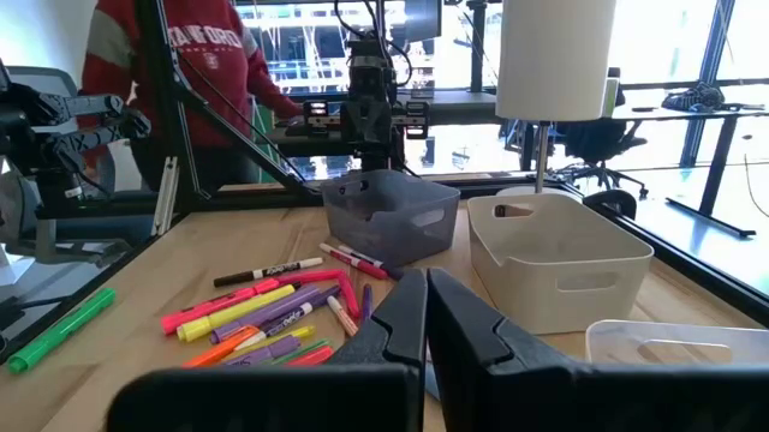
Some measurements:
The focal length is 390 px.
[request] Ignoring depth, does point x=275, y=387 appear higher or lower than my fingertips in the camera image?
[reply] lower
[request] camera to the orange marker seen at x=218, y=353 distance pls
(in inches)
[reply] 14 inches
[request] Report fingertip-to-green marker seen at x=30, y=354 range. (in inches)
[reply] 17 inches
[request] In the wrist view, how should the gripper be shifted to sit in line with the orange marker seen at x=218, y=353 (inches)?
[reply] left 7 inches, down 7 inches
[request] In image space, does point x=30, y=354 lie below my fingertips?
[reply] yes
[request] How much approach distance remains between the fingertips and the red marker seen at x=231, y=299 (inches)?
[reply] 11 inches
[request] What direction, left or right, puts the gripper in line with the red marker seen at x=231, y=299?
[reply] left
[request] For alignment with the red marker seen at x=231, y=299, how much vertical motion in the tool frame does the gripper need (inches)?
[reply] down 7 inches
